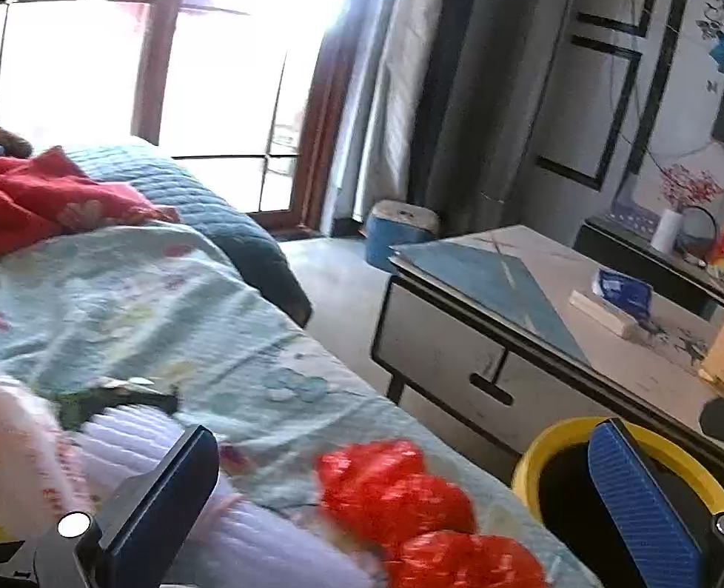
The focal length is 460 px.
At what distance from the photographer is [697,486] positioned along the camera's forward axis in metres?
0.37

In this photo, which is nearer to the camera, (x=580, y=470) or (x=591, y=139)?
(x=580, y=470)

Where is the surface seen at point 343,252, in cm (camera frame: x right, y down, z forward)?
(-8.3, -19.1, 207.7)

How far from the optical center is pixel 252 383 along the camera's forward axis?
0.32 meters

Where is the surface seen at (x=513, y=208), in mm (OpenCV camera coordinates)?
(822, -474, 2373)

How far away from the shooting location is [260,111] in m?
1.84

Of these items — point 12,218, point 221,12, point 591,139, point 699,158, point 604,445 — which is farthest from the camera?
point 591,139

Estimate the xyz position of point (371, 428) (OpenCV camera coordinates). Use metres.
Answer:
(0.005, 0.089, 0.296)

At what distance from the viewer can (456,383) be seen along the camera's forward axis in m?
0.94

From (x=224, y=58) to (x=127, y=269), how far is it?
1535 mm

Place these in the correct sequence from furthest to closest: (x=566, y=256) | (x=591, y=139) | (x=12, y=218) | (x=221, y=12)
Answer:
1. (x=591, y=139)
2. (x=221, y=12)
3. (x=566, y=256)
4. (x=12, y=218)

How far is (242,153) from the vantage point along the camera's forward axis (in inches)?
74.11

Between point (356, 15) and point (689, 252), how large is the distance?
1.92 meters

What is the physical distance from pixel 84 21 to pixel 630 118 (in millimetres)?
2471

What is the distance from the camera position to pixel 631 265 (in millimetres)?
1712

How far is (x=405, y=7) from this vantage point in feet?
5.38

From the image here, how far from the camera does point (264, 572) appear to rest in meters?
0.15

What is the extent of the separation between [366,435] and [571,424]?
253 millimetres

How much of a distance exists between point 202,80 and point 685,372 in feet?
6.04

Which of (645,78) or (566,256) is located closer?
(566,256)

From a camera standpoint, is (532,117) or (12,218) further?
(532,117)

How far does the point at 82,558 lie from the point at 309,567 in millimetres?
120

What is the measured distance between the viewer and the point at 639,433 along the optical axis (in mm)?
426
